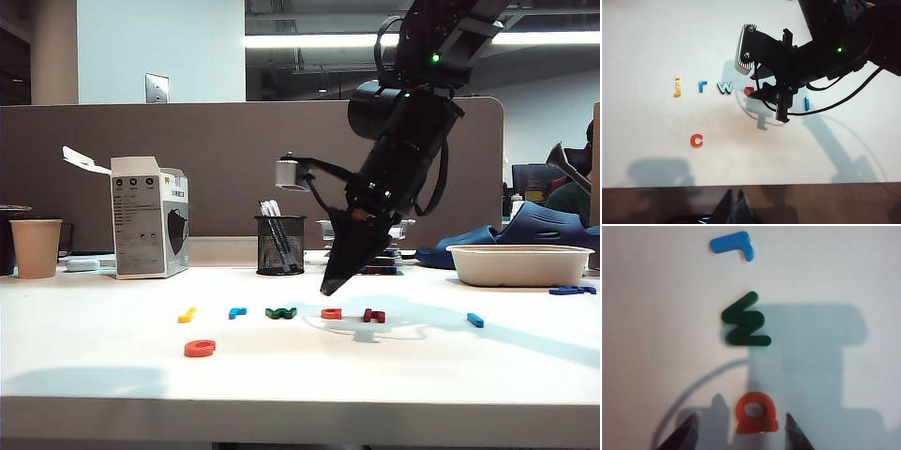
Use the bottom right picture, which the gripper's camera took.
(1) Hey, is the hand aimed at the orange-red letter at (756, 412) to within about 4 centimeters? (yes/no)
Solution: Yes
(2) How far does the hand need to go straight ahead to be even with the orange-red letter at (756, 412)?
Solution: 0.9 inches from the fingertips.
